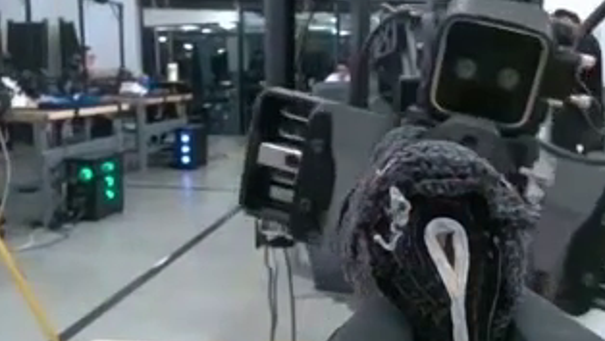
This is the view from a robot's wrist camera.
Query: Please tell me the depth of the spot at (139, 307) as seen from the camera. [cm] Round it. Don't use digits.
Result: three hundred twenty-six centimetres
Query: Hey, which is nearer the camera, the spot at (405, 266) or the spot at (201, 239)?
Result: the spot at (405, 266)
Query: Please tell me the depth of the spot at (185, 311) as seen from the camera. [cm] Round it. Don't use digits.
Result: three hundred eighteen centimetres
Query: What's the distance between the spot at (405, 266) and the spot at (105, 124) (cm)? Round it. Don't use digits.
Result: five hundred eighty-two centimetres
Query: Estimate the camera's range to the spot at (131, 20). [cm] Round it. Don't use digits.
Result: five hundred ninety-five centimetres
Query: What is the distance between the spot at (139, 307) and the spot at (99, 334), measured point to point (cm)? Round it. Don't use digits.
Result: thirty-two centimetres
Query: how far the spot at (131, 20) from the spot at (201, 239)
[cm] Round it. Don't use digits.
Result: two hundred fifty-five centimetres
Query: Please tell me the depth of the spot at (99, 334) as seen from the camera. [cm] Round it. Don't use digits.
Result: two hundred ninety-six centimetres
